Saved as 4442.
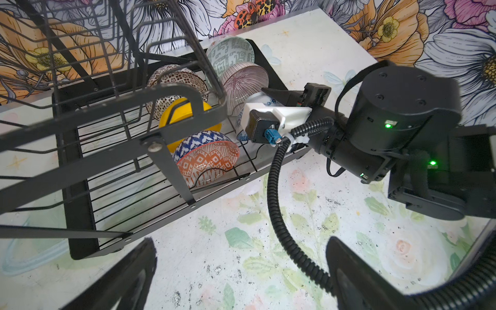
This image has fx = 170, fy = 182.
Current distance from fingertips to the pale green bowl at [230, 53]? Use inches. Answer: 16.0
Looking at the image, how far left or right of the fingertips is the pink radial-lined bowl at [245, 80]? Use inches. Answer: 0.5 to the right
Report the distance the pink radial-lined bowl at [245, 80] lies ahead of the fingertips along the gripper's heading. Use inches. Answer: 13.7
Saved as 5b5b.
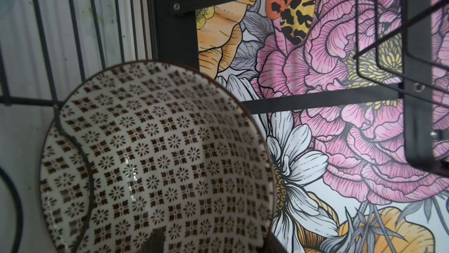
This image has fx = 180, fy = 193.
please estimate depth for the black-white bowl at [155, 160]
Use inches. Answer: 4.9
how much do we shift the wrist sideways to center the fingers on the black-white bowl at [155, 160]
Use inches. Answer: 1.5 to the left
